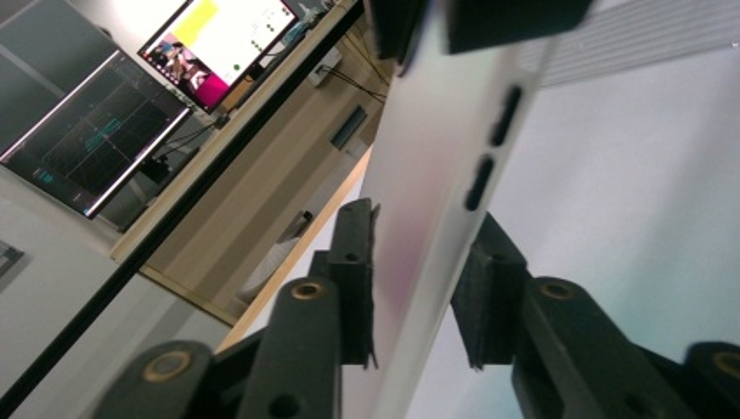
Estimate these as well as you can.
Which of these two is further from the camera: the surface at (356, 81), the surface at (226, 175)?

surface at (356, 81)

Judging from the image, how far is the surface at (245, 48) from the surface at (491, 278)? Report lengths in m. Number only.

1.88

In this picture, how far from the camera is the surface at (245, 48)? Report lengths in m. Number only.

1.70

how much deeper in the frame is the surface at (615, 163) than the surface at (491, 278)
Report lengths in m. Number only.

0.14

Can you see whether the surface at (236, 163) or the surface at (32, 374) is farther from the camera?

surface at (236, 163)

